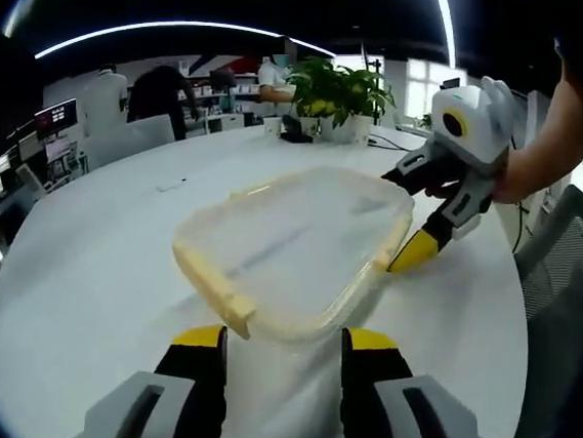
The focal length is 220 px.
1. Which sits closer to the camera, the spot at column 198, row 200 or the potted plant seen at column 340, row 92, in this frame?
The spot at column 198, row 200.
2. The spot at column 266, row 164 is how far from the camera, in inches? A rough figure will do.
19 inches.
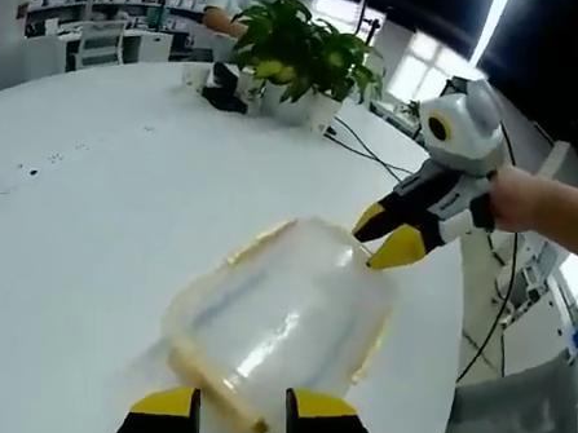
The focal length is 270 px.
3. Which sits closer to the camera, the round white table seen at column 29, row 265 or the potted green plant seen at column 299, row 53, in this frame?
The round white table.
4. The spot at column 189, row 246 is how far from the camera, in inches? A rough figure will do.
10 inches.
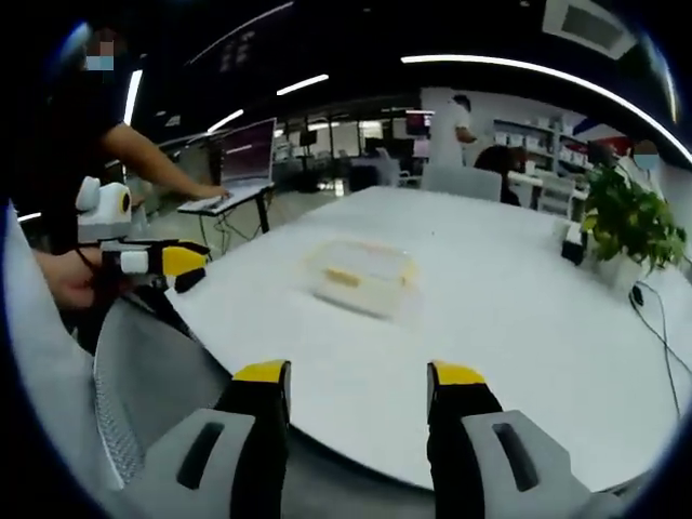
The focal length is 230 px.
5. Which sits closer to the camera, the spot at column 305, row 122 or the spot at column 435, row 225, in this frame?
The spot at column 435, row 225.
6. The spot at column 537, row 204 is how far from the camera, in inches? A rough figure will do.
87 inches.
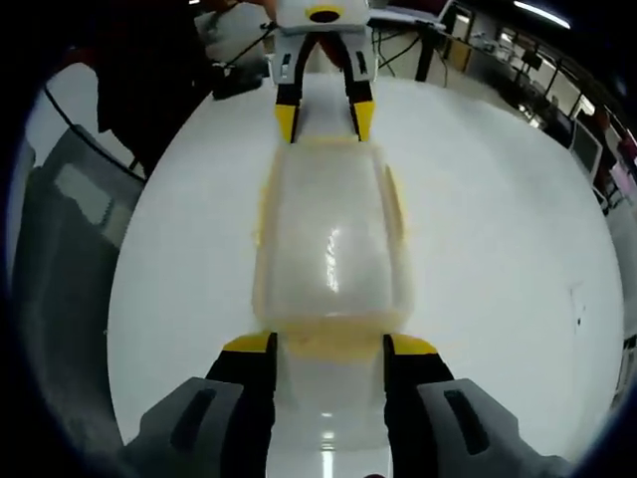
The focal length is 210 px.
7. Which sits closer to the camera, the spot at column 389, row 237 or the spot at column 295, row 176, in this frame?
The spot at column 389, row 237.
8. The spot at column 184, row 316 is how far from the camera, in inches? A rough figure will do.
5 inches.
